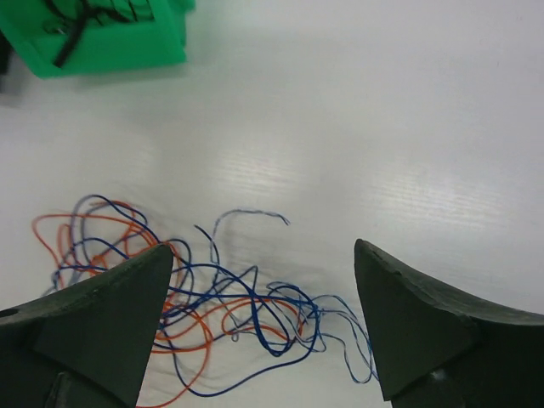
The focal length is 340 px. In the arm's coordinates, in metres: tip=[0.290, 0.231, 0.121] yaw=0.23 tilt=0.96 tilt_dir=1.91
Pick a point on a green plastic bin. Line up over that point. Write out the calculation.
Green plastic bin: pixel (151, 42)
Going straight down, the gripper lands at: (290, 242)
Error right in the picture ≈ -0.086 m
Error up in the picture ≈ 0.139 m
Picture right, in the arm's axes = (cos(yaw), sin(yaw)) = (cos(0.23), sin(0.23)) = (0.974, 0.228)
Picture up, in the arm's axes = (-sin(yaw), cos(yaw)) = (-0.228, 0.974)
Move = error right × picture right + error up × picture up = -0.086 × (0.974, 0.228) + 0.139 × (-0.228, 0.974) = (-0.115, 0.116) m
Goal = tip + move = (0.290, 0.231) + (-0.115, 0.116) = (0.175, 0.347) m
Length of the move = √((-0.115)² + 0.116²) = 0.163 m
Lined up before moving (within 0.02 m)? 0.163 ≥ 0.02, so no
